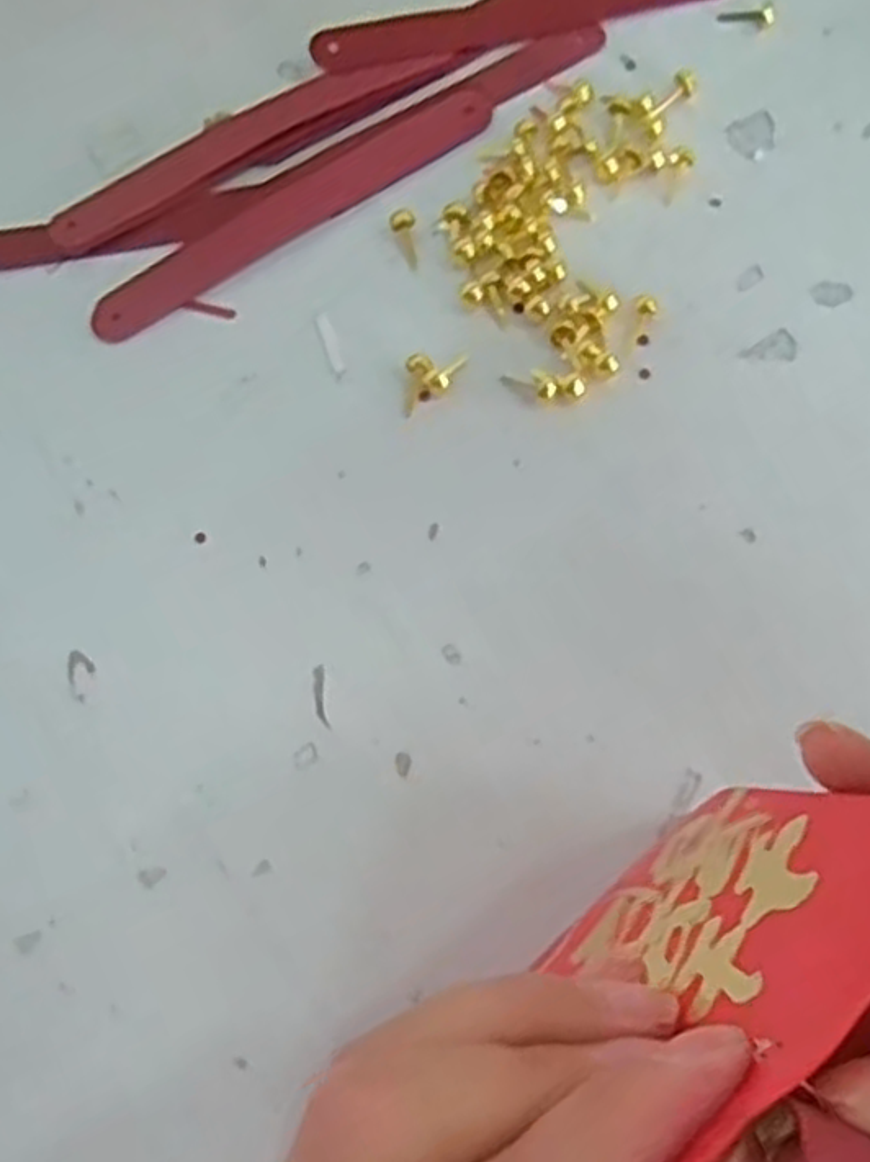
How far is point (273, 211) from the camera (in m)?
0.30
